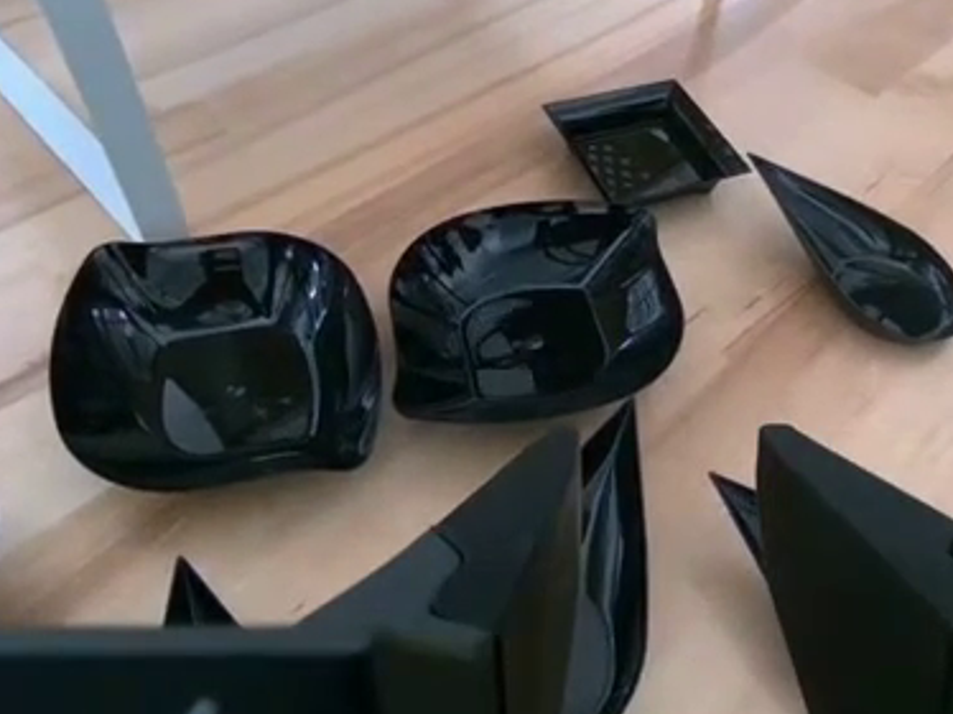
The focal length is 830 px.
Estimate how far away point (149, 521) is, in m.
0.225
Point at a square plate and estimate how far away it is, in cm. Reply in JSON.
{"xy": [653, 151], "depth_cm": 33.8}
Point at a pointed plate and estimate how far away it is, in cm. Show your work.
Position in the image: (890, 276)
Edge pixels: (774, 164), (949, 339)
Size in pixels = √((949 − 774)² + (339 − 164)²) = 247 px
Physical size ≈ 9.1 cm
Distance = focal length × physical size ÷ size in pixels = 830 × 9.1 ÷ 247 = 30.6 cm
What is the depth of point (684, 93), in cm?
35.2
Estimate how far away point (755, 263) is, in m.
0.316
